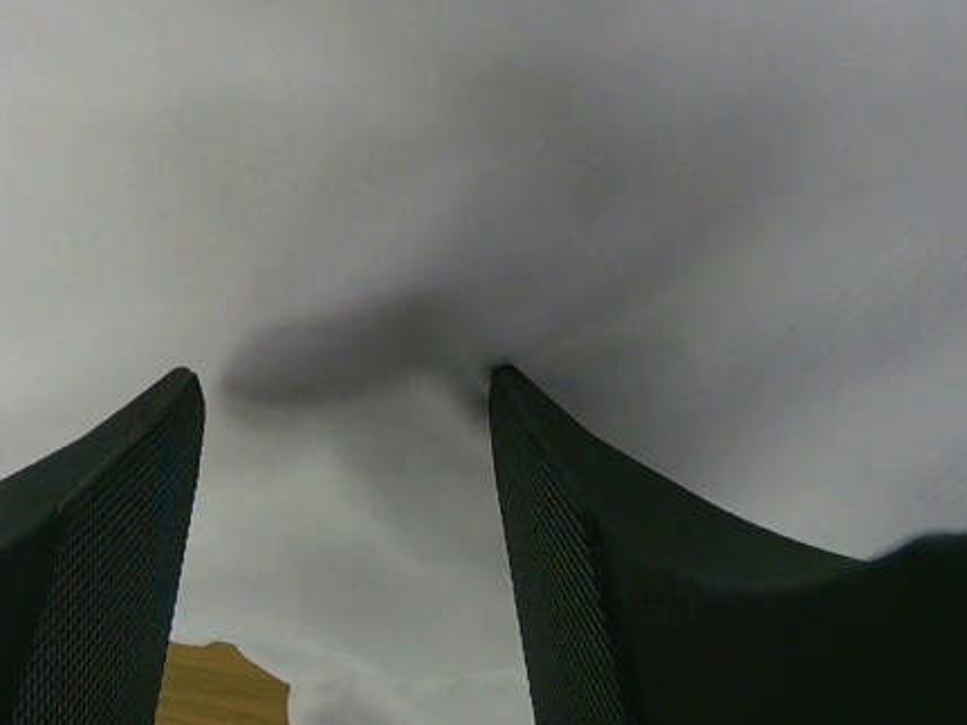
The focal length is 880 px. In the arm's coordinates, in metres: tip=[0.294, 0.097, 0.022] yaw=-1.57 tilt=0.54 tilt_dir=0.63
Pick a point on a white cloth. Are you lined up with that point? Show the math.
White cloth: at (337, 70)
Spot straight below the gripper: (363, 356)
Error right in the picture ≈ -0.003 m
Error up in the picture ≈ 0.051 m
Picture right, in the arm's axes = (cos(yaw), sin(yaw)) = (cos(-1.57), sin(-1.57)) = (0.001, -1.000)
Picture up, in the arm's axes = (-sin(yaw), cos(yaw)) = (1.000, 0.001)
Move = error right × picture right + error up × picture up = -0.003 × (0.001, -1.000) + 0.051 × (1.000, 0.001) = (0.051, 0.003) m
Target = tip + move = (0.294, 0.097) + (0.051, 0.003) = (0.345, 0.100) m
Distance to move = √(0.051² + 0.003²) = 0.051 m
Lined up (within 0.02 m)? 0.051 ≥ 0.02, so no
